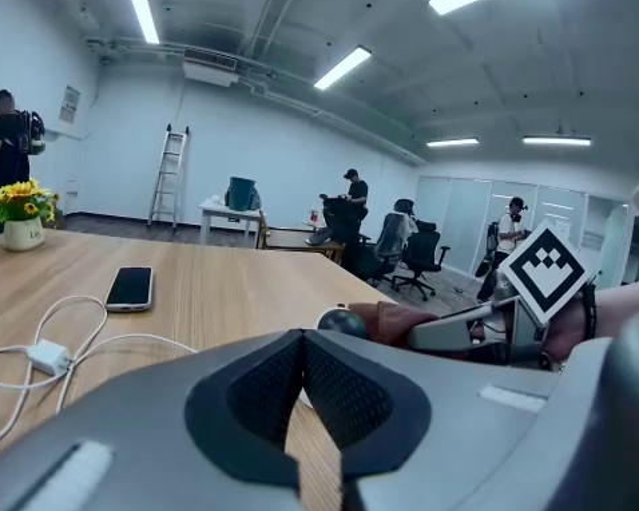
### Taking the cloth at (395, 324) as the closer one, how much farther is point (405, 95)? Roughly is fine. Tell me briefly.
I'd say 334 cm.

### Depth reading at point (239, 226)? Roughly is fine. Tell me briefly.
386 cm from the camera.

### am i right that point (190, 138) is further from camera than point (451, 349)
Yep

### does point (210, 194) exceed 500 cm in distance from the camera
Nope

